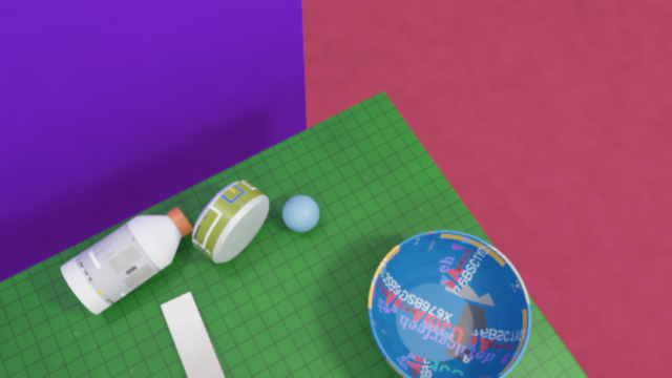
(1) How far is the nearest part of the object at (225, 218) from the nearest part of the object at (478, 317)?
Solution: 13.4 centimetres
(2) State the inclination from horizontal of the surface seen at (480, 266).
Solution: 68 deg
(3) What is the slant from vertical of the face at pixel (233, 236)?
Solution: 1 deg
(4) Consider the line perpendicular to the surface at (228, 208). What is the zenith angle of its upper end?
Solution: 1 deg
